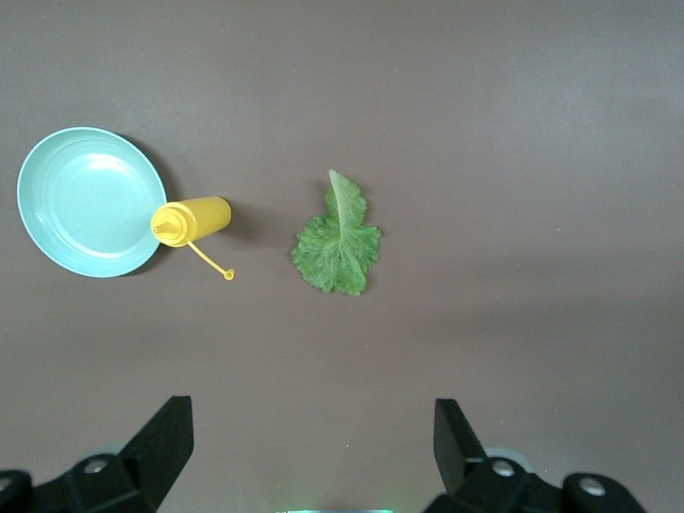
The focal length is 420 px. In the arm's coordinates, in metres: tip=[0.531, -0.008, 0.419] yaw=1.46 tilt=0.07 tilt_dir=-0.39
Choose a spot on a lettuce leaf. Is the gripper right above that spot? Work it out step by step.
Lettuce leaf: at (336, 251)
Where the gripper would land: (339, 248)
Gap right in the picture ≈ -0.005 m
Gap up in the picture ≈ -0.005 m
Picture right, in the arm's axes = (cos(yaw), sin(yaw)) = (cos(1.46), sin(1.46)) = (0.111, 0.994)
Picture up, in the arm's axes = (-sin(yaw), cos(yaw)) = (-0.994, 0.111)
Move = gap right × picture right + gap up × picture up = -0.005 × (0.111, 0.994) + (-0.005) × (-0.994, 0.111) = (0.004, -0.006) m
Target = tip + move = (0.531, -0.008) + (0.004, -0.006) = (0.535, -0.014) m
Length of the move = √(0.004² + (-0.006)²) = 0.007 m
Lined up (within 0.02 m)? 0.007 < 0.02, so yes
